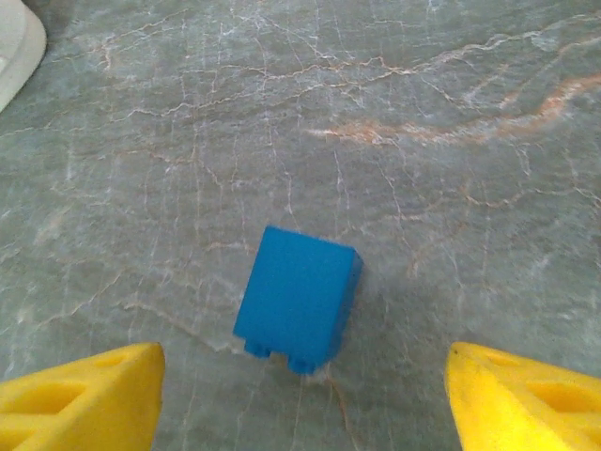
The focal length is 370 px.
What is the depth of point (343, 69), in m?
0.168
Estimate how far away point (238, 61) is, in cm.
18.3
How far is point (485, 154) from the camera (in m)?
0.145
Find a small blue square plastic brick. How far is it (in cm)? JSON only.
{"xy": [297, 303], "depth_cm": 11.8}
